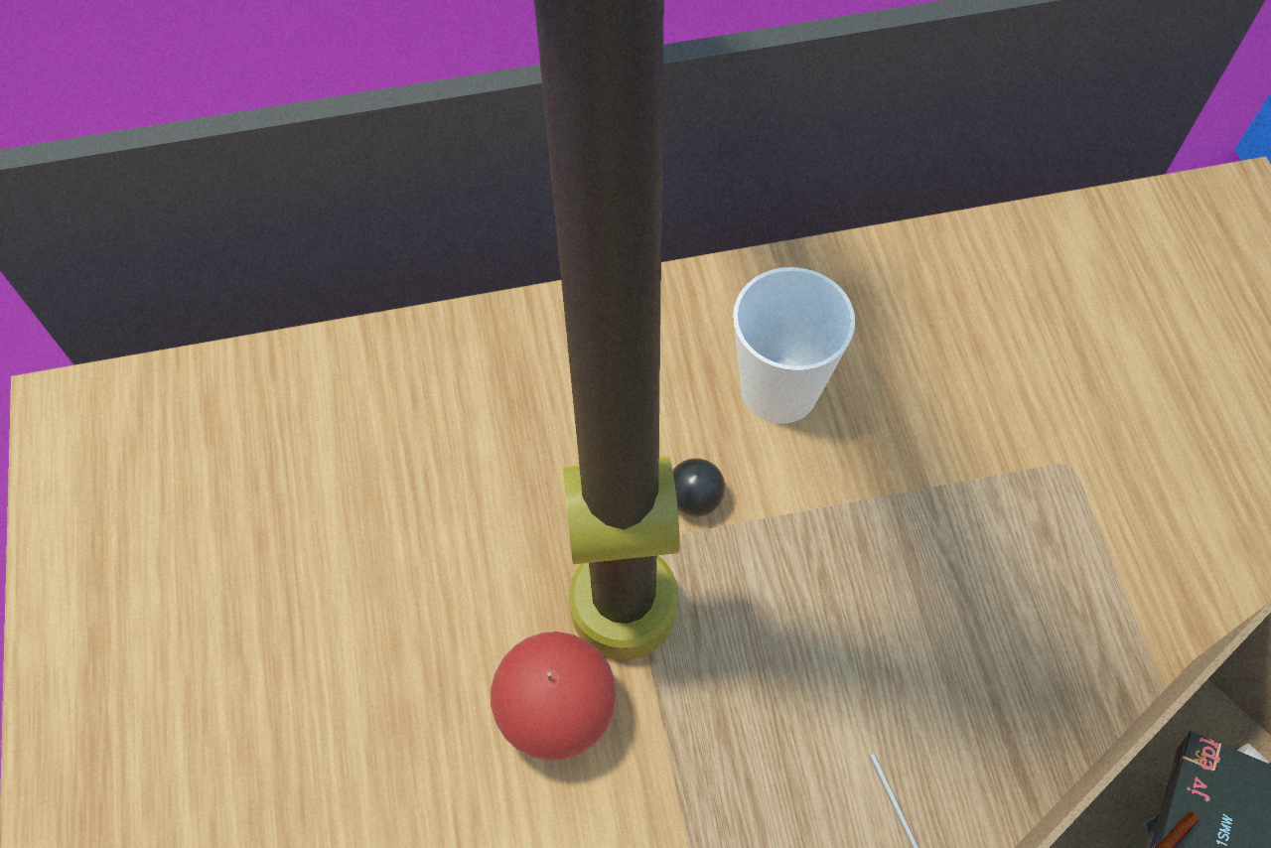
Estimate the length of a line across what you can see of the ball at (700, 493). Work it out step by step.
Physical size ≈ 4.1 cm
Edges: (696, 458), (703, 515)
Apparent size = √((703 − 696)² + (515 − 458)²) = 57 px
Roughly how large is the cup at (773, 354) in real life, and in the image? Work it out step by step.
Physical size ≈ 11.4 cm
Edges: (746, 404), (819, 273)
Apparent size = √((819 − 746)² + (404 − 273)²) = 150 px
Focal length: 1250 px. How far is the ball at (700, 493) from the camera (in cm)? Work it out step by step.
Depth = focal length × physical size ÷ apparent size = 1250 × 4.1 ÷ 57 = 89.9 cm
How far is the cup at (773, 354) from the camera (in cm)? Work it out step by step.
Depth = focal length × physical size ÷ apparent size = 1250 × 11.4 ÷ 150 = 95.0 cm
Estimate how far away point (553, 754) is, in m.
0.80
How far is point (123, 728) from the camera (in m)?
0.86
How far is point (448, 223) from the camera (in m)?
1.10
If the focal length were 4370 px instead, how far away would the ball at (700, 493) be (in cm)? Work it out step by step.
Depth = focal length × physical size ÷ apparent size = 4370 × 4.1 ÷ 57 = 314.3 cm
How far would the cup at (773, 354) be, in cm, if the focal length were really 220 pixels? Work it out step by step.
Depth = focal length × physical size ÷ apparent size = 220 × 11.4 ÷ 150 = 16.7 cm
